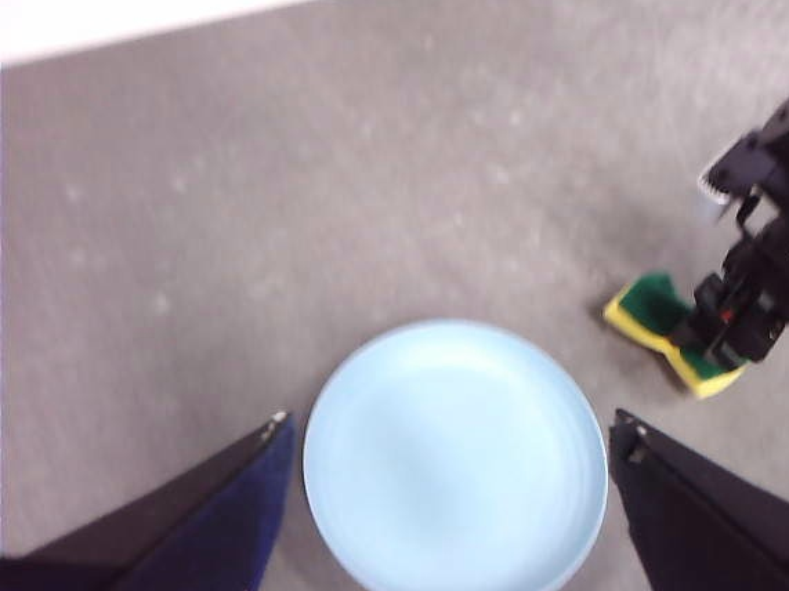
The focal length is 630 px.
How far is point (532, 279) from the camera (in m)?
0.547
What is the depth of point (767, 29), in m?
0.837
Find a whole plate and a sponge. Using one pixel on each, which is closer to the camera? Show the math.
Whole plate: at (456, 468), depth: about 43.4 cm
Sponge: at (661, 319), depth: about 49.6 cm
Compare the depths: 43.4 < 49.6
Closer to the camera: whole plate
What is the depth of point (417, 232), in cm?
56.1
